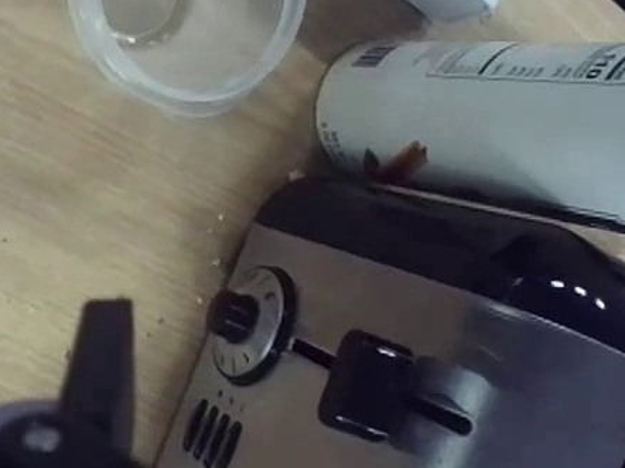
I'm curious how wide the black lever is. Use mm. 29 millimeters
what depth is the black lever at
Use mm. 341 millimeters
depth of the round knob
Use mm. 422 millimeters
